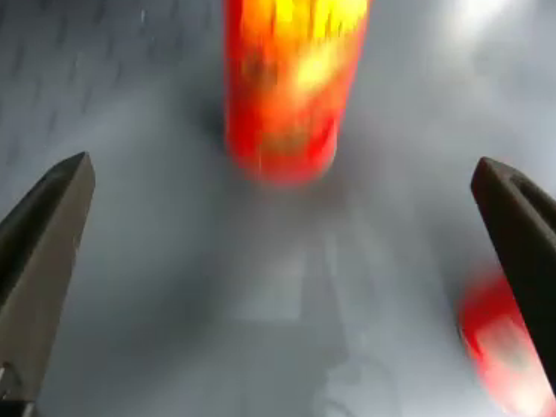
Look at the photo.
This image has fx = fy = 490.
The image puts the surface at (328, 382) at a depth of 23 centimetres.
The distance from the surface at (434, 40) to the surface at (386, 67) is 5 centimetres.
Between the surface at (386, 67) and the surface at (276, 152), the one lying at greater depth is the surface at (386, 67).
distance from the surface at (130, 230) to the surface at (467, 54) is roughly 25 centimetres
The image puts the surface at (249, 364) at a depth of 23 centimetres.
